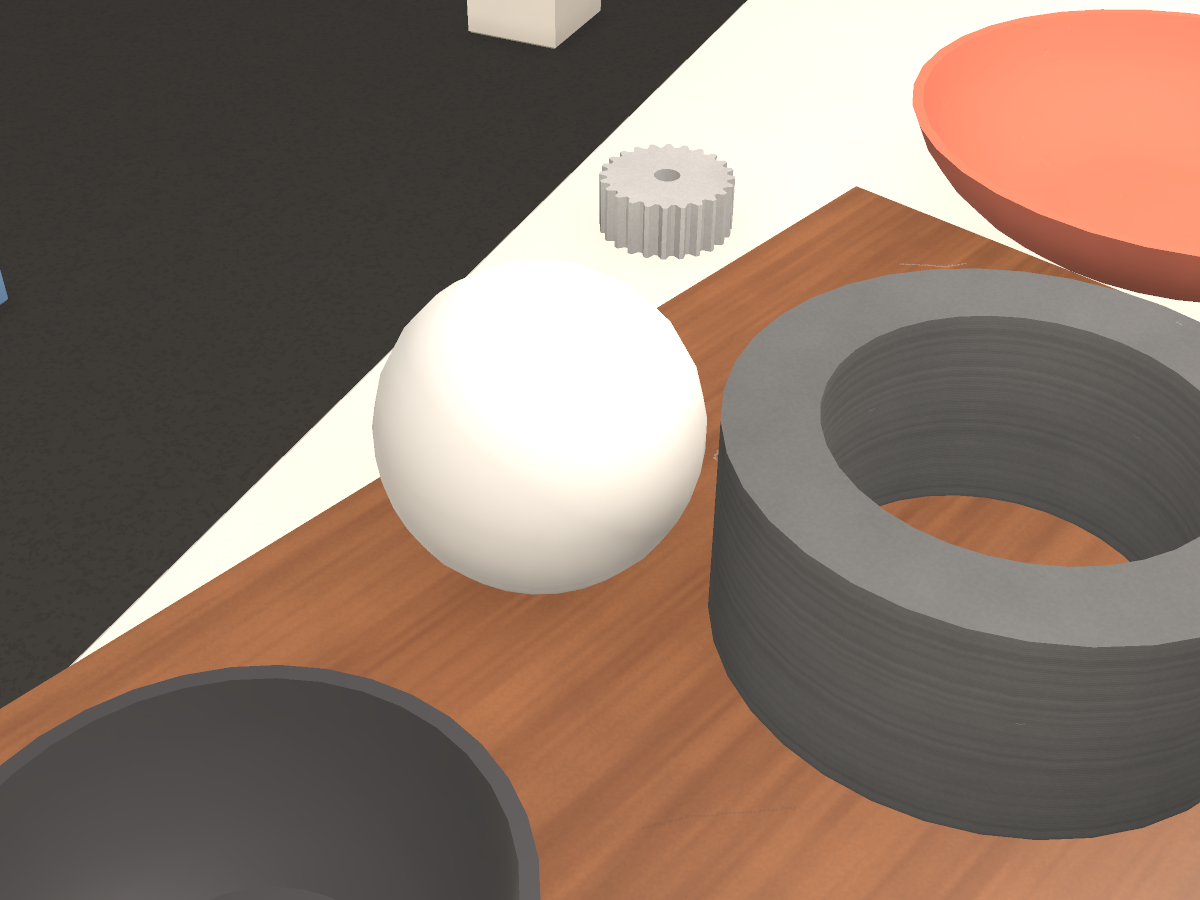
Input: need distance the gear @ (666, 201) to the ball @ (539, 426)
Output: about 15.9 cm
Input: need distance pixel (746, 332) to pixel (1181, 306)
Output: about 11.8 cm
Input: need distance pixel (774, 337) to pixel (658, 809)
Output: about 9.6 cm
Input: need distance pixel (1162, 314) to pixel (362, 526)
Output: about 17.4 cm
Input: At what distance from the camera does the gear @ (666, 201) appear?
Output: about 41.5 cm
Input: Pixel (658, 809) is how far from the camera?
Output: about 27.2 cm
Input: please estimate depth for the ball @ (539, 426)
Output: about 27.2 cm
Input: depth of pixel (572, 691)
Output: about 29.4 cm
